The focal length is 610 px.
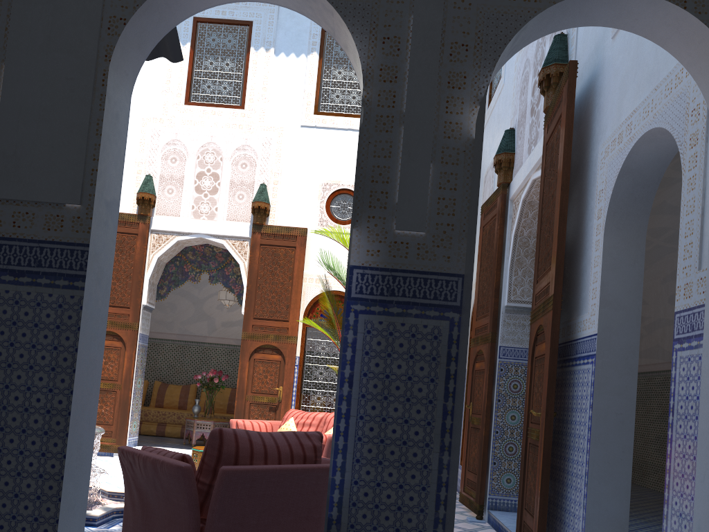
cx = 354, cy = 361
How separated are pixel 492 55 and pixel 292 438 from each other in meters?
1.58

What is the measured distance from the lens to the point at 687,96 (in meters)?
1.97

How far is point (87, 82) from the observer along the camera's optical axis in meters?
1.69

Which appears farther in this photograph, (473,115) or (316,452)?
(316,452)

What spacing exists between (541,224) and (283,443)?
1.91 metres

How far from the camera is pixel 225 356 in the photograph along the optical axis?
28.3 ft

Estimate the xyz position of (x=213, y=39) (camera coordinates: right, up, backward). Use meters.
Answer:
(-1.83, 4.17, -7.86)

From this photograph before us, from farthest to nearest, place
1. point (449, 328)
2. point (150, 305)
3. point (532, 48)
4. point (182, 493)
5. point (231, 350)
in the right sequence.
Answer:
1. point (231, 350)
2. point (150, 305)
3. point (532, 48)
4. point (182, 493)
5. point (449, 328)

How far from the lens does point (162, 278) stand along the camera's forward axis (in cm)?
664

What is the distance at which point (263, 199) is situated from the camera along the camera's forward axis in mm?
6272

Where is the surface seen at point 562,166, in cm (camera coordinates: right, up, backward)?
(99, 93, -288)

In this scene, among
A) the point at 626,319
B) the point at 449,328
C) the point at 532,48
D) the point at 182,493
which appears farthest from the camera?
the point at 532,48

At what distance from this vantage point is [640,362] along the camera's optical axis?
24.0ft

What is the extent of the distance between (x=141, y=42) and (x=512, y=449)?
3616mm

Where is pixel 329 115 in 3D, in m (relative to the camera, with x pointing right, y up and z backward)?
(-0.27, 2.61, -6.43)

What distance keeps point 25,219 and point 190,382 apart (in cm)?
711

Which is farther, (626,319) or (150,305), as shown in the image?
(150,305)

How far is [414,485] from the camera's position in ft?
5.30

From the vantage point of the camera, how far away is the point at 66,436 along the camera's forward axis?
164 cm

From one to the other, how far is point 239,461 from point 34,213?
1100 millimetres

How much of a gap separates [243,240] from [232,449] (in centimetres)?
443

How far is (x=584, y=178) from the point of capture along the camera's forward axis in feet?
9.62

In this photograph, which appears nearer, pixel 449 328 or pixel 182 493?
pixel 449 328
